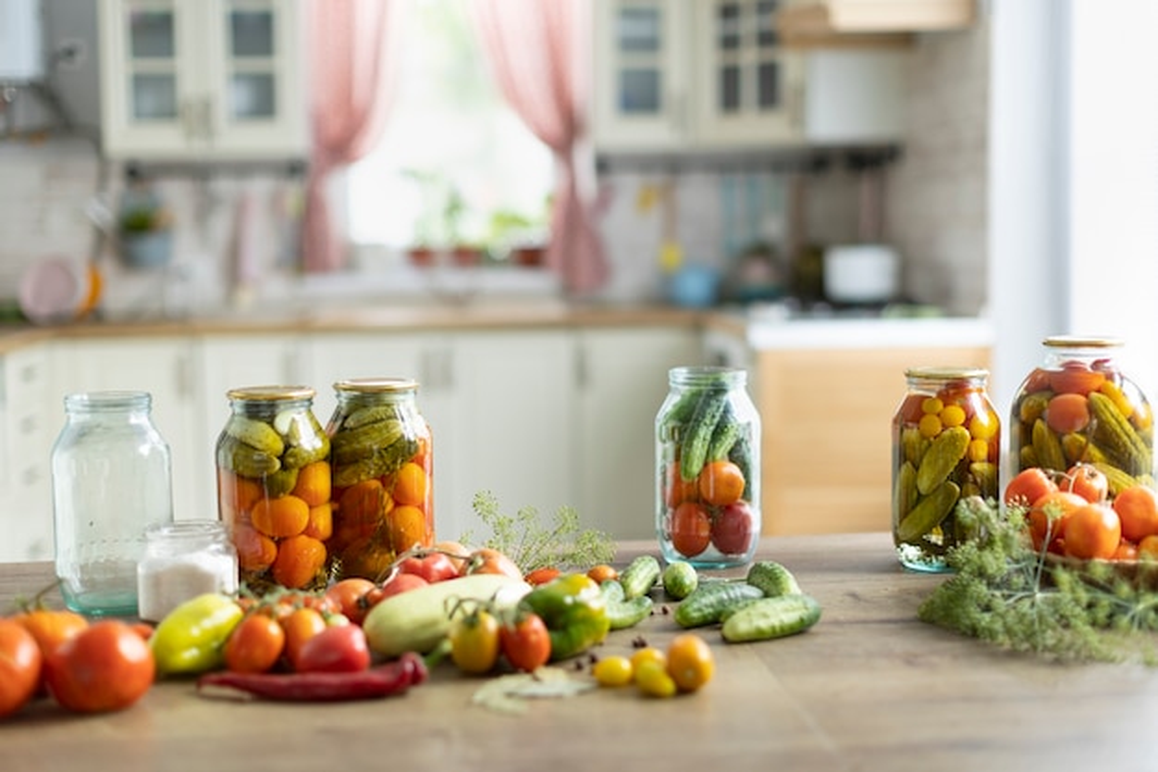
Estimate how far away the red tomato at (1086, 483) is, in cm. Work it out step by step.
Opposite edges: (1059, 484), (1108, 484)
Actual size ~ 5.9 cm
Size in the image = 1108 - 1059 = 49 px
Focal length ~ 1490 px
Distance from the camera = focal length * actual size / size in the image = 1490 * 5.9 / 49 = 179.4 cm
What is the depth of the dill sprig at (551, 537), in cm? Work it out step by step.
Opposite edges: (480, 526), (614, 553)
Actual size ~ 17.0 cm
Size in the image = sqrt((614 - 480)**2 + (553 - 526)**2) = 137 px
Distance from the camera = focal length * actual size / size in the image = 1490 * 17.0 / 137 = 184.9 cm
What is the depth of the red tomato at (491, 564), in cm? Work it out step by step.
Opposite edges: (466, 569), (523, 574)
Actual size ~ 6.5 cm
Size in the image = sqrt((523 - 466)**2 + (574 - 569)**2) = 57 px
Distance from the camera = focal length * actual size / size in the image = 1490 * 6.5 / 57 = 169.9 cm
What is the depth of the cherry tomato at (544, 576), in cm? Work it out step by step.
Opposite edges: (525, 581), (559, 570)
Actual size ~ 4.2 cm
Size in the image = sqrt((559 - 525)**2 + (581 - 570)**2) = 36 px
Distance from the camera = focal length * actual size / size in the image = 1490 * 4.2 / 36 = 173.8 cm
